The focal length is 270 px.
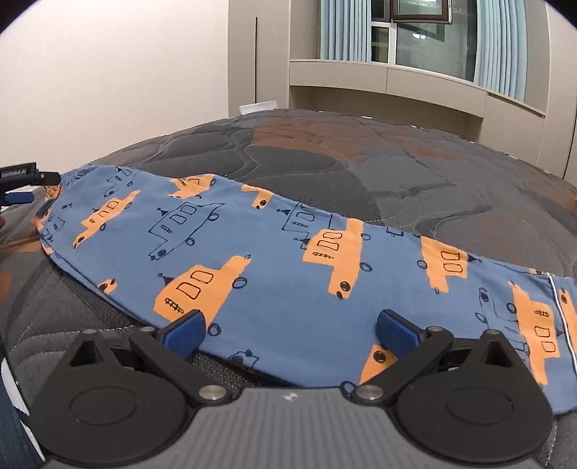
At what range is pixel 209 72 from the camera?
1.643 metres

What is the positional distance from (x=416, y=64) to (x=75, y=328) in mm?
2689

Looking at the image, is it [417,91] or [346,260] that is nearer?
[346,260]

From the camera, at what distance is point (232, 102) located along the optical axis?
193.3 centimetres

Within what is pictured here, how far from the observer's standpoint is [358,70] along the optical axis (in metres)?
1.437

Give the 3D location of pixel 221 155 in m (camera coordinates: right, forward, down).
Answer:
(-0.137, 0.488, -0.184)

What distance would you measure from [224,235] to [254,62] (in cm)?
203.1

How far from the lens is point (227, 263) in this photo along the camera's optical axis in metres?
0.198

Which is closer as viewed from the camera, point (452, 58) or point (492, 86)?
point (492, 86)

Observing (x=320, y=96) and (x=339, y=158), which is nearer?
(x=339, y=158)

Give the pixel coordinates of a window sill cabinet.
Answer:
(397,78)

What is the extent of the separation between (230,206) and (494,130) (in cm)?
182.5

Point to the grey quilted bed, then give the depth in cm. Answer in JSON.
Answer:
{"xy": [361, 155], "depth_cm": 51.7}

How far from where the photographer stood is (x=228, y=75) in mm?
1804

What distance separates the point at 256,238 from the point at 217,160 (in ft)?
0.980

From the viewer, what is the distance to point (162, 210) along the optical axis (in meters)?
0.241

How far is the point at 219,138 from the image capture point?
62.2cm

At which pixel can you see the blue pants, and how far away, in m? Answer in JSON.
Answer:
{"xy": [274, 260], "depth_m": 0.200}

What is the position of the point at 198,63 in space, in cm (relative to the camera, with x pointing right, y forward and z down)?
(-68.1, 151.8, -136.3)

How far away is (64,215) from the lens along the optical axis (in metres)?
0.243
